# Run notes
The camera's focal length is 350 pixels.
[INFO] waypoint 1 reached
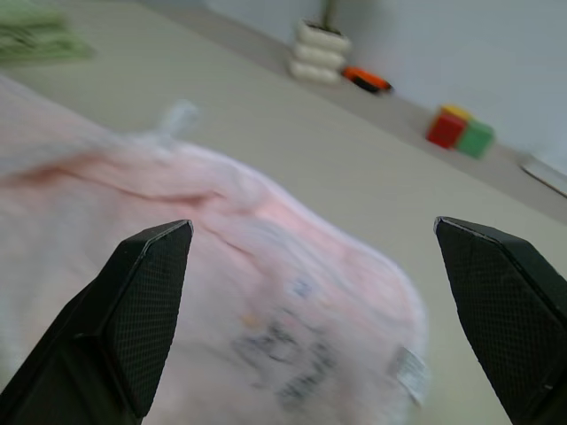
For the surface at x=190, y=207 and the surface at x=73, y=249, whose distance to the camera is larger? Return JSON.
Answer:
{"answer": "surface at x=190, y=207"}
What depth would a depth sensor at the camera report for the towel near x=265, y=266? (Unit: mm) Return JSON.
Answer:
{"answer_mm": 239}
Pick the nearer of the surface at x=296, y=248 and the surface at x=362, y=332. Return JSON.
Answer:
{"answer": "surface at x=362, y=332"}
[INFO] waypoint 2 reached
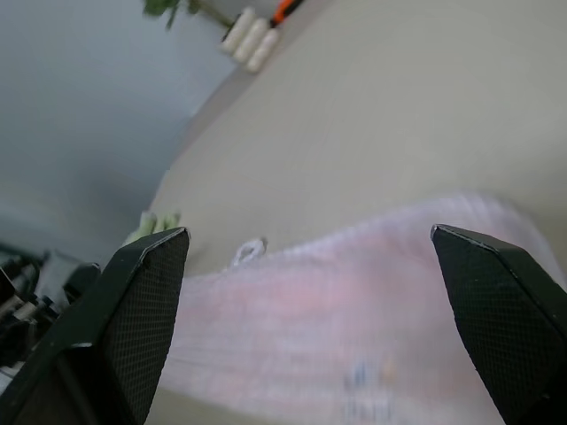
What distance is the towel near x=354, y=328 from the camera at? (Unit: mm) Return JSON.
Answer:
{"answer_mm": 197}
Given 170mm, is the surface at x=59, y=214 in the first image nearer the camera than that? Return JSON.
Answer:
{"answer": false}
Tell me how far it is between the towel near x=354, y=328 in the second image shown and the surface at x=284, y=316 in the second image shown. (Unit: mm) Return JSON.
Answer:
{"answer_mm": 65}
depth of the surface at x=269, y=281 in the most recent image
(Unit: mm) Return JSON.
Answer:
{"answer_mm": 276}
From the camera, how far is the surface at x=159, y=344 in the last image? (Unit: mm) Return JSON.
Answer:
{"answer_mm": 76}
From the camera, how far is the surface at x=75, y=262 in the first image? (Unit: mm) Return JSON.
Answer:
{"answer_mm": 194}
